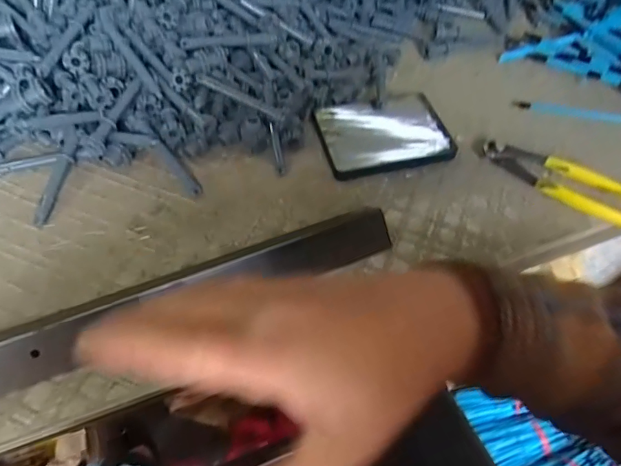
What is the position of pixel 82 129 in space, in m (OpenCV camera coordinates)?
(-0.211, -0.096, 0.419)

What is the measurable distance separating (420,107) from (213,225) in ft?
0.844

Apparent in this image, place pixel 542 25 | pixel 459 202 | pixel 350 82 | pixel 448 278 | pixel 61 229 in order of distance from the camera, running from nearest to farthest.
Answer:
pixel 448 278 < pixel 61 229 < pixel 459 202 < pixel 350 82 < pixel 542 25

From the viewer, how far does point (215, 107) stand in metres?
0.447

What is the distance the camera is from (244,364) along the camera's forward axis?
17.2cm

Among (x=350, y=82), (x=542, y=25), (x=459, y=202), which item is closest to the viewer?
(x=459, y=202)

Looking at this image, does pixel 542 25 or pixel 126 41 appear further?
pixel 542 25

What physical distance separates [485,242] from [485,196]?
0.058 meters

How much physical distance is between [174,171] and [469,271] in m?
0.300

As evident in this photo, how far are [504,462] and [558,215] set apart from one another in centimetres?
67.8

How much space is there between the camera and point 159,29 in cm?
43.9

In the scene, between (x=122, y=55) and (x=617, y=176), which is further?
(x=617, y=176)

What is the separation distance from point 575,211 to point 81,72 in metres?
0.472

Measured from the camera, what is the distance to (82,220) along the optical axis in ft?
1.294

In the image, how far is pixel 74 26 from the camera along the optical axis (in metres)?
0.440

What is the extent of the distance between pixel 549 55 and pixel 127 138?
0.481 metres

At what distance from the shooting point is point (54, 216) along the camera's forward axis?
395 millimetres

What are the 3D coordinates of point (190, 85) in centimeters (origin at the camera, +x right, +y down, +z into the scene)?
(-11.5, -14.1, 43.3)

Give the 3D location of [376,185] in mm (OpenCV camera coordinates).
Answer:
(64, -46, 434)

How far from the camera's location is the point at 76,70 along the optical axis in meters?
0.417

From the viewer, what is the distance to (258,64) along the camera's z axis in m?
0.464

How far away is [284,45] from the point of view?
486 millimetres

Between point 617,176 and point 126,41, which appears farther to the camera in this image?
point 617,176
